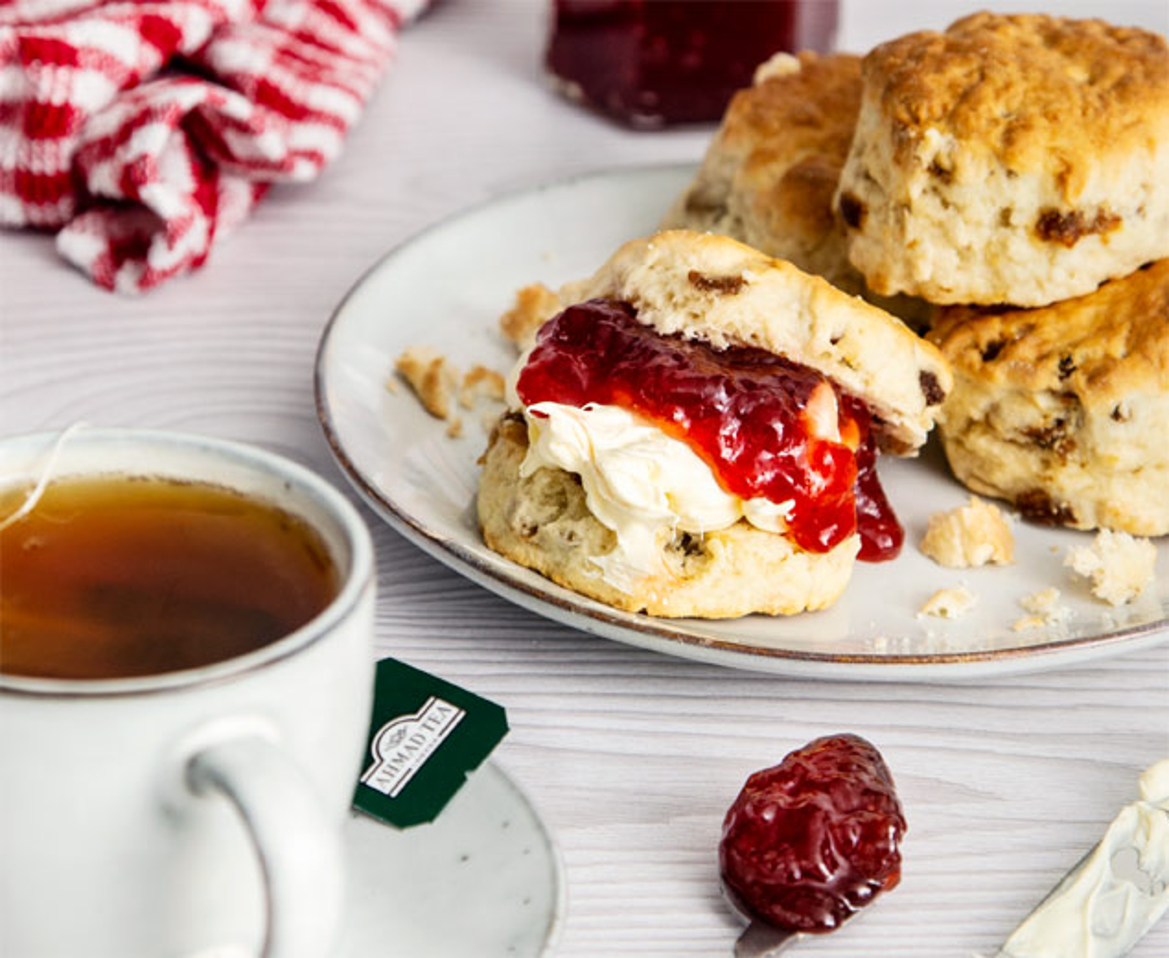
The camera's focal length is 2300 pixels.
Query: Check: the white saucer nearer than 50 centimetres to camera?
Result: Yes.
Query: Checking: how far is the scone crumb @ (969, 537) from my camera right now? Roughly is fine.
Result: 46 centimetres.
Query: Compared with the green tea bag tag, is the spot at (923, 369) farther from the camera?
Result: Yes.
